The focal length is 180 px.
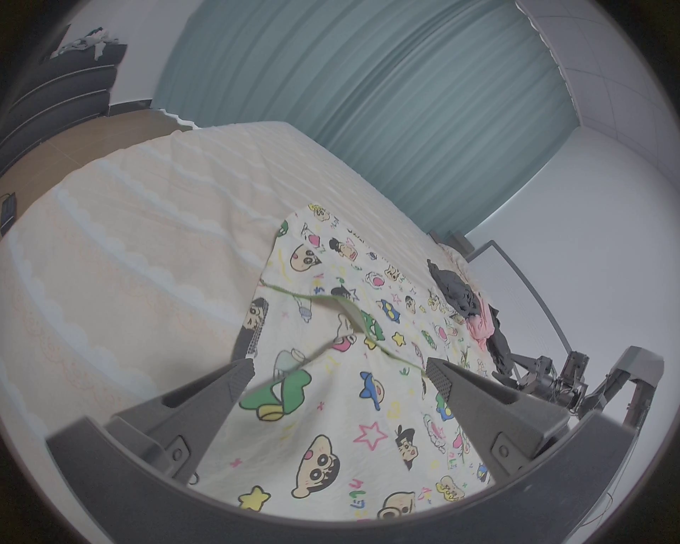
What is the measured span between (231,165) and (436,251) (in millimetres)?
1251

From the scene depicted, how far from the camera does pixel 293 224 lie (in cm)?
25.8

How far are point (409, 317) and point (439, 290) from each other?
0.368m

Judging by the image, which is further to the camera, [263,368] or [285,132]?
[285,132]

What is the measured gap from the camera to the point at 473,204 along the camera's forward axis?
156.7 centimetres

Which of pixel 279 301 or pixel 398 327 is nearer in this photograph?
pixel 279 301

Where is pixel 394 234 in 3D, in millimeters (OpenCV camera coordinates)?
(207, -138, 654)

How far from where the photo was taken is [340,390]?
14.1 cm

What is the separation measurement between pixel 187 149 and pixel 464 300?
2.790 ft

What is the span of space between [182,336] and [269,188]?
272mm

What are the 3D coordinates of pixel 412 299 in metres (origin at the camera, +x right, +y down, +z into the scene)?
(0.163, 0.062, 0.385)

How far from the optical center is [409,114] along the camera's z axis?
1053 mm

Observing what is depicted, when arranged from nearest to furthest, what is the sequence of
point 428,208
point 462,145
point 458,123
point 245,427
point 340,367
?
point 245,427
point 340,367
point 458,123
point 462,145
point 428,208

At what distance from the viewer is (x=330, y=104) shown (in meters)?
1.022

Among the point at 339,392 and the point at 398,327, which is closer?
the point at 339,392

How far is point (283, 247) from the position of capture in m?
0.210

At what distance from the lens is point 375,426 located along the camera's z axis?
123mm

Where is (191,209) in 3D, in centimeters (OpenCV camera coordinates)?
(-16.6, -7.0, 16.7)

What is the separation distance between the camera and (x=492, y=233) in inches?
60.17

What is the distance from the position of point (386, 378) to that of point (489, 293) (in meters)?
1.705

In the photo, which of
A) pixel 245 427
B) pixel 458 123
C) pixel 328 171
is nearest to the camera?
pixel 245 427

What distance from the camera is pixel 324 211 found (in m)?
0.357

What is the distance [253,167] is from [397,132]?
1.352 metres
